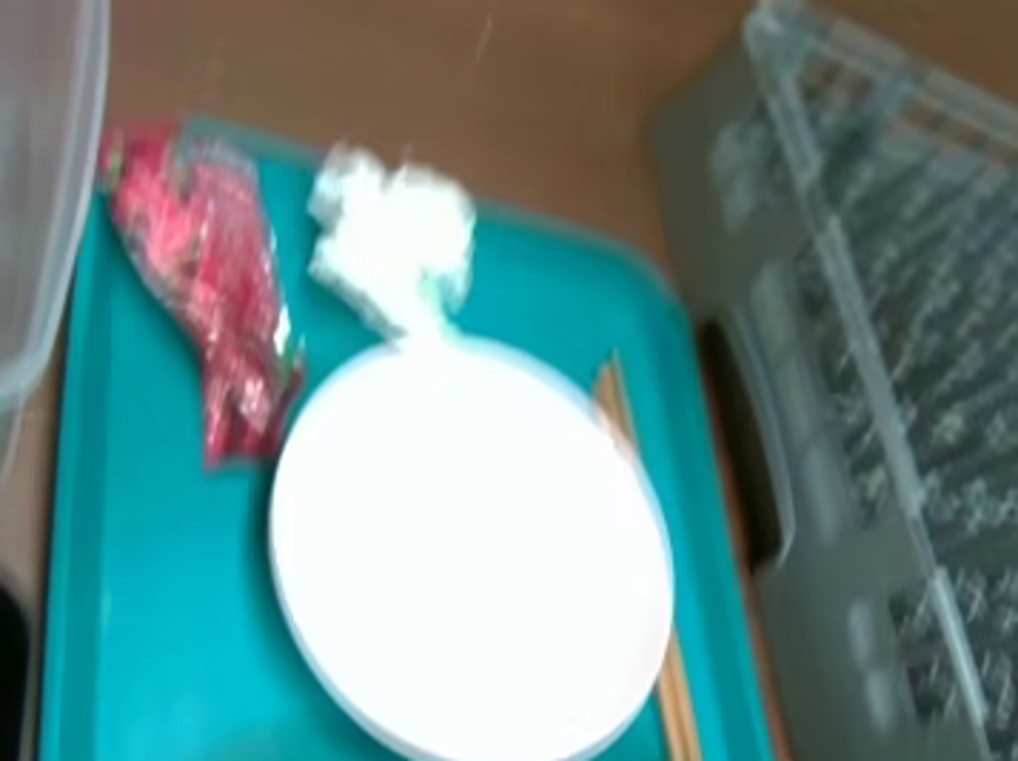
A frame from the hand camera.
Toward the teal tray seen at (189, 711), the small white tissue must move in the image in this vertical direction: down.
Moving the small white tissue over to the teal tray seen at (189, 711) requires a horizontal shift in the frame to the left.
